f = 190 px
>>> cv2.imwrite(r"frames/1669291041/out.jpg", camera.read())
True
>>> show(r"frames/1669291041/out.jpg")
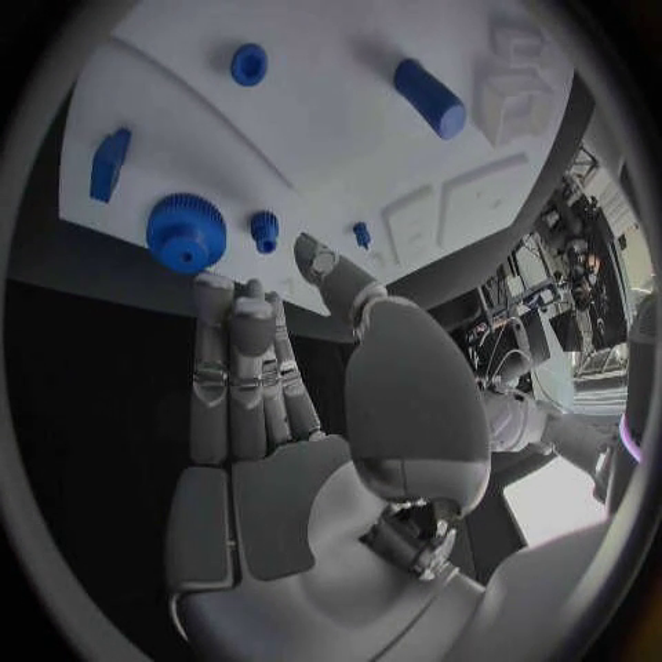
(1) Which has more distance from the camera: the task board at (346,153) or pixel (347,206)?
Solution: pixel (347,206)
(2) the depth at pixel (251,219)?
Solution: 12.8 centimetres
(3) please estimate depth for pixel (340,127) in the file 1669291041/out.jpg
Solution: 8.0 centimetres
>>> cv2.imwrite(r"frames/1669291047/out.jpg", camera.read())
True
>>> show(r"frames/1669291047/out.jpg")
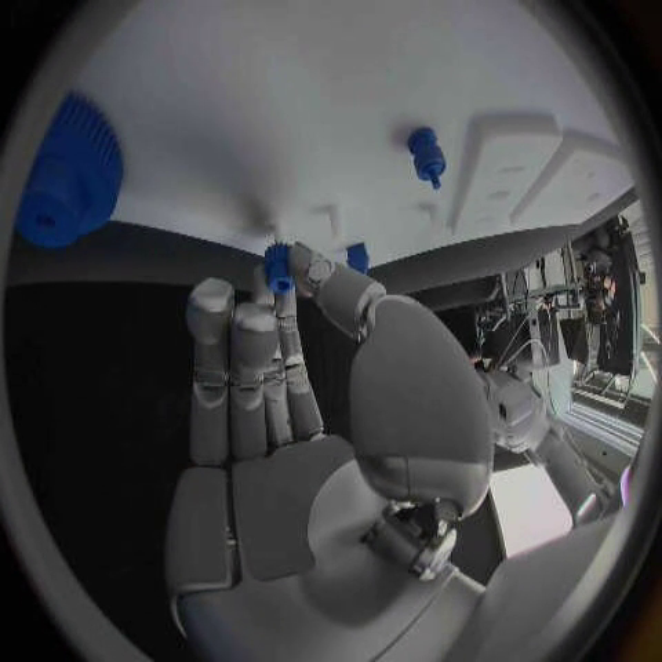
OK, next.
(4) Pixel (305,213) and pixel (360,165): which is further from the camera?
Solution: pixel (305,213)
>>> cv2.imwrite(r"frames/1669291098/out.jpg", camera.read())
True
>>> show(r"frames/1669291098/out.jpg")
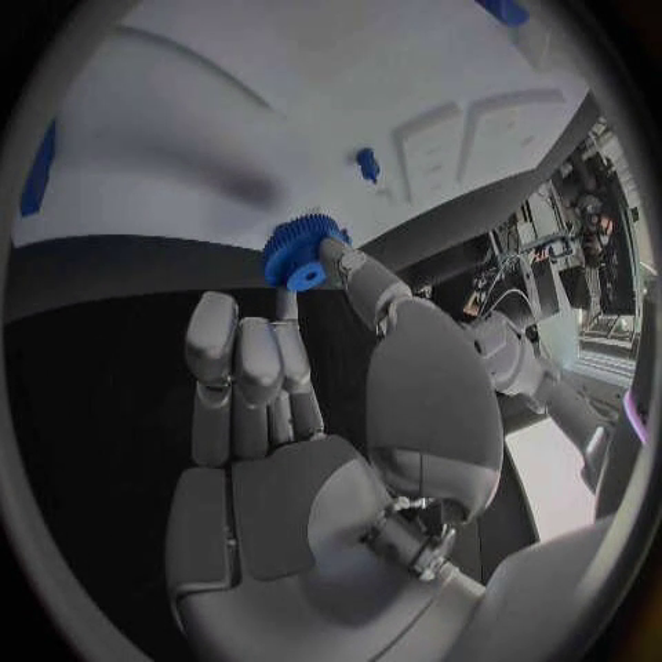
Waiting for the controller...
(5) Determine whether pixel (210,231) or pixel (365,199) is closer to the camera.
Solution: pixel (210,231)
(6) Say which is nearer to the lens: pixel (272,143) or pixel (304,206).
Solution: pixel (272,143)
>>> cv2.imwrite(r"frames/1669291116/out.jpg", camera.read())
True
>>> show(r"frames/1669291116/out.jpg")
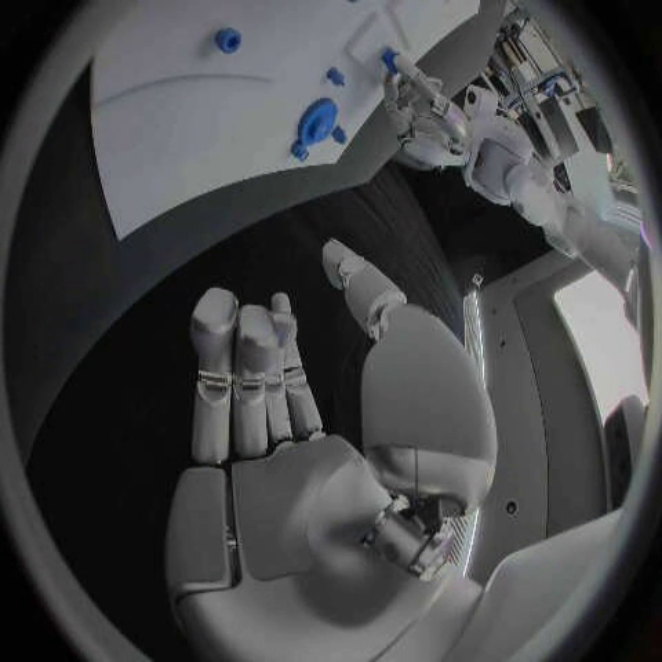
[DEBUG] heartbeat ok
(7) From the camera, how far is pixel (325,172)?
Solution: 38.0 centimetres
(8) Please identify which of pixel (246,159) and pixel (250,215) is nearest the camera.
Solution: pixel (246,159)
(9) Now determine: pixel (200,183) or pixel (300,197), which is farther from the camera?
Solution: pixel (300,197)
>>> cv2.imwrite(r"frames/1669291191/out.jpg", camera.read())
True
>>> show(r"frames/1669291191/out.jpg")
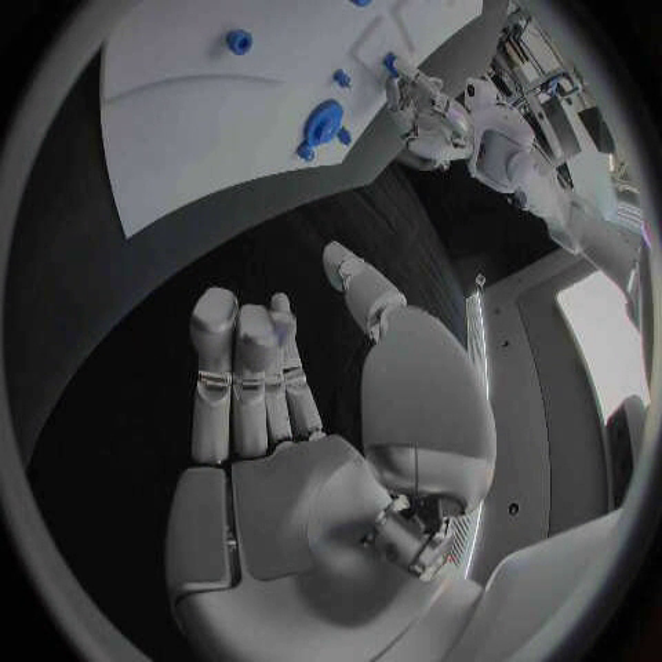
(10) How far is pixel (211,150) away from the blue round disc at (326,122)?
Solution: 14.3 centimetres
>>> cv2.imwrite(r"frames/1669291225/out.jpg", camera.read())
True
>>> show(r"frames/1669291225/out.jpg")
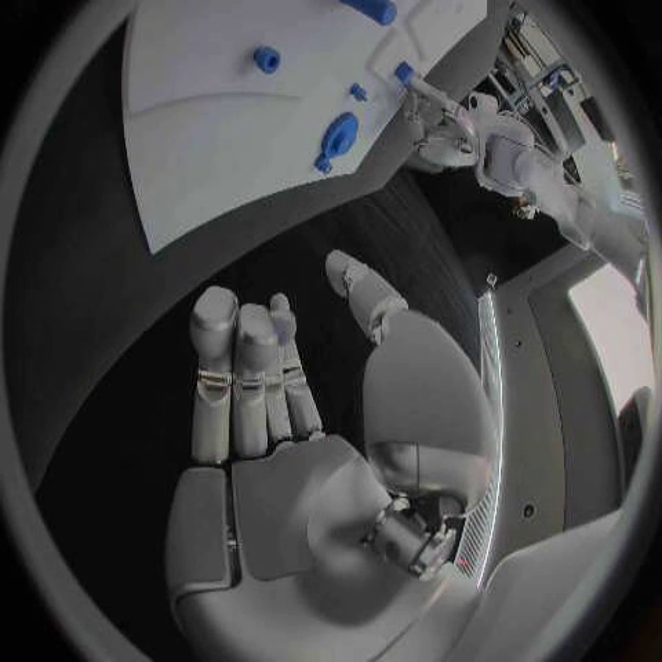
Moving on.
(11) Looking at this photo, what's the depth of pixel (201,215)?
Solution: 15.0 centimetres
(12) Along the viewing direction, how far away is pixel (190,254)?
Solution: 18.9 centimetres
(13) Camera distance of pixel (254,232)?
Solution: 28.0 centimetres
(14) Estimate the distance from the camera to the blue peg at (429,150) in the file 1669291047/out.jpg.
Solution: 5.8 centimetres
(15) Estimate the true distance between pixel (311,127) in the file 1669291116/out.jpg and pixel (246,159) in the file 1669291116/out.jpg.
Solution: 8.8 centimetres
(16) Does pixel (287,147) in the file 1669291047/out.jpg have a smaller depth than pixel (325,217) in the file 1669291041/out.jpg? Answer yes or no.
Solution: yes
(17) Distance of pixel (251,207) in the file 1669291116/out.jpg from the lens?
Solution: 28.4 centimetres
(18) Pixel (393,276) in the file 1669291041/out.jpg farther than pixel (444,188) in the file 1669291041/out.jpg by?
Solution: 15.5 centimetres
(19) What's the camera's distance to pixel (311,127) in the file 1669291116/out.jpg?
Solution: 18.2 centimetres
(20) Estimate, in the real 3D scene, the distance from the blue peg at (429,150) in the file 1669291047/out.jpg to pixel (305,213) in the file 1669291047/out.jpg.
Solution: 7.8 centimetres
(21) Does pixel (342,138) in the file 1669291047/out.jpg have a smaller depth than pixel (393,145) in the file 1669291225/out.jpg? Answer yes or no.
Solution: yes
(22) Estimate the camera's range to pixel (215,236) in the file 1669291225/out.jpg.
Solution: 20.8 centimetres
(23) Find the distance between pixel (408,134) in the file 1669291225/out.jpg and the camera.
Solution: 39.1 centimetres
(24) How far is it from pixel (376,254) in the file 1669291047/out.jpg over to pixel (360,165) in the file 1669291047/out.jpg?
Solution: 13.1 centimetres
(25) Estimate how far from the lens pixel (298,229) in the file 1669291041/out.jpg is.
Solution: 15.3 centimetres
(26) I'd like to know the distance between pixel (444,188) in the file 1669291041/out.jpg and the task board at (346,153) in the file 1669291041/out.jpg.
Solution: 10.9 centimetres
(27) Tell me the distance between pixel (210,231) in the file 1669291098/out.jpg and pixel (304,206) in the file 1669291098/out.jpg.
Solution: 8.5 centimetres
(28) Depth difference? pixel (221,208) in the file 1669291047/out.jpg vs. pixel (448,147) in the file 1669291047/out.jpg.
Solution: 2.3 centimetres
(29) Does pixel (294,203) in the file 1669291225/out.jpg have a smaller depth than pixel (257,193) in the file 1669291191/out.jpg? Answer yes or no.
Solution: no
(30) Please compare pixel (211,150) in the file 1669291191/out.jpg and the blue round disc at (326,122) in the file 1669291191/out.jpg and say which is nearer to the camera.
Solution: pixel (211,150) in the file 1669291191/out.jpg
